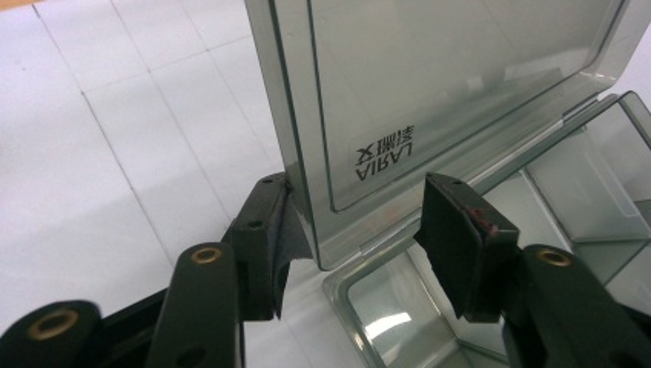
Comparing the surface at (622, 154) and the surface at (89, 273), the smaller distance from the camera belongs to the surface at (89, 273).
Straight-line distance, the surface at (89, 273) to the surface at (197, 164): 0.062 metres.
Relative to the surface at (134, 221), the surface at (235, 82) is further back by 0.026 metres.
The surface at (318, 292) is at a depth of 0.156 metres.
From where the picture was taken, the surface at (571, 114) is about 0.172 metres away.
